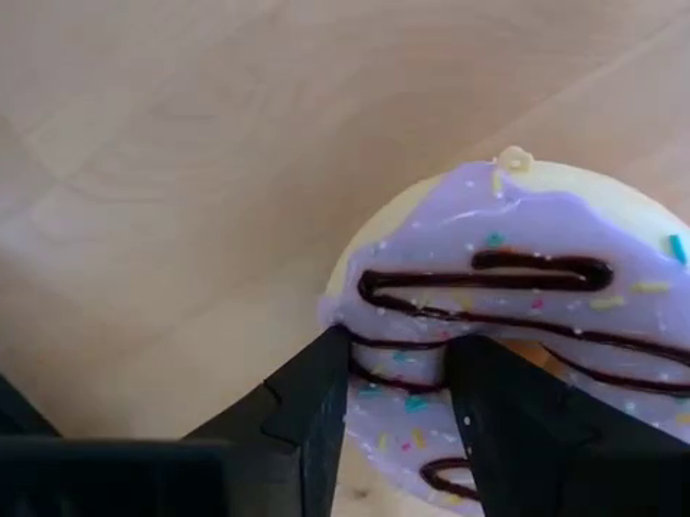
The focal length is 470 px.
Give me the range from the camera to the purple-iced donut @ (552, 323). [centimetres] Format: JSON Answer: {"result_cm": 8.9}
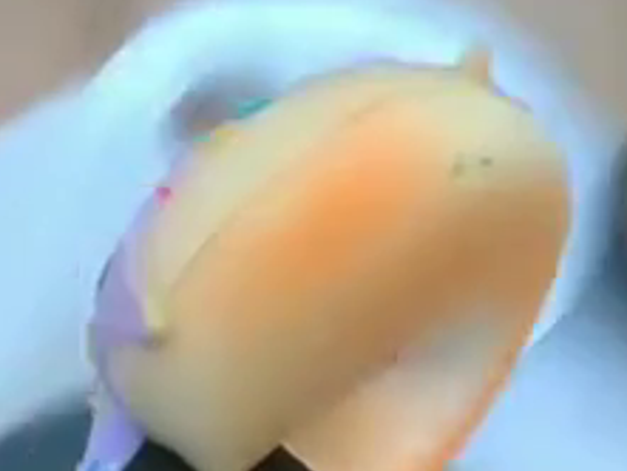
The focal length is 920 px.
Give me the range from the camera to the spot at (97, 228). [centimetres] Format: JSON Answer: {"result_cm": 32.8}
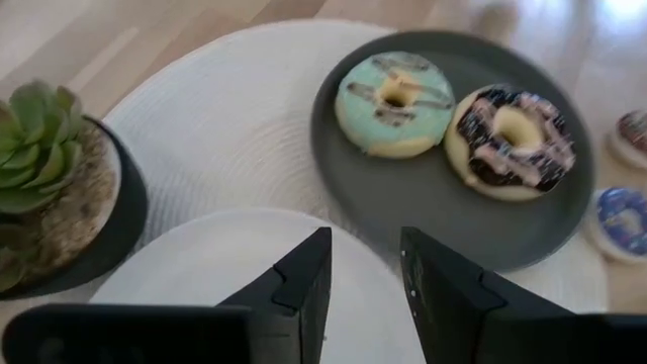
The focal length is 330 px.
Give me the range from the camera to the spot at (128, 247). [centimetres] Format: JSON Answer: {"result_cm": 19.6}
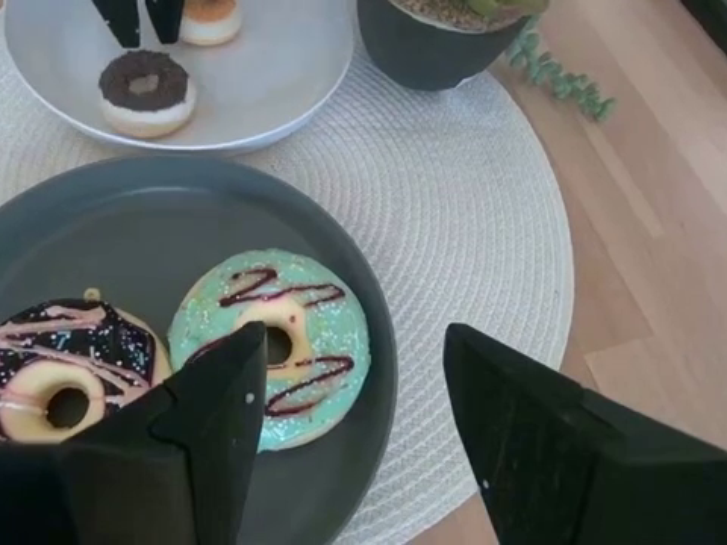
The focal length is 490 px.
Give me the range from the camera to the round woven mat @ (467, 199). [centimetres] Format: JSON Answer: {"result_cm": 28.8}
